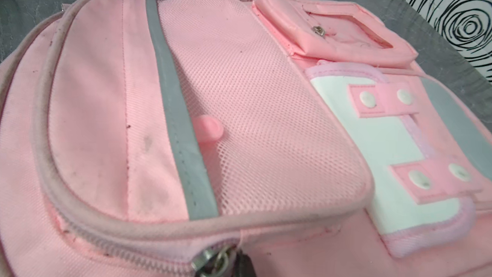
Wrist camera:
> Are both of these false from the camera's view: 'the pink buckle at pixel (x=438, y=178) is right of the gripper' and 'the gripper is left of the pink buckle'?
No.
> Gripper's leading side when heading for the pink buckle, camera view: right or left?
Right.
